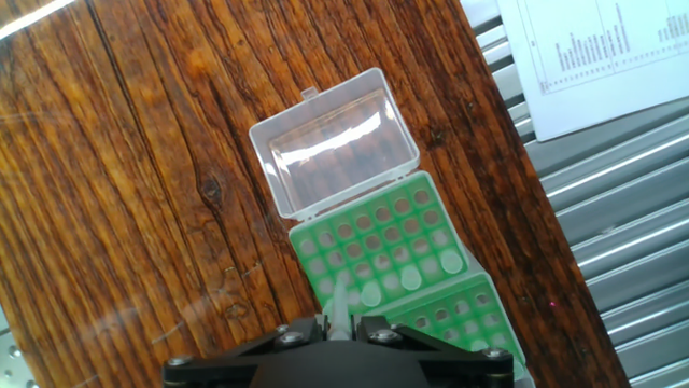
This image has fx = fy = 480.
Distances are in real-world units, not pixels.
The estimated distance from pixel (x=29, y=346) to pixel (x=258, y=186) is 34 centimetres.
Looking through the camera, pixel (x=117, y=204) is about 54 centimetres away.
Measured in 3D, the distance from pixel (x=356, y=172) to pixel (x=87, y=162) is 30 centimetres.
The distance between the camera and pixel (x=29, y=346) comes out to 57 centimetres.
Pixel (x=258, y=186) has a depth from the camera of 53 centimetres.
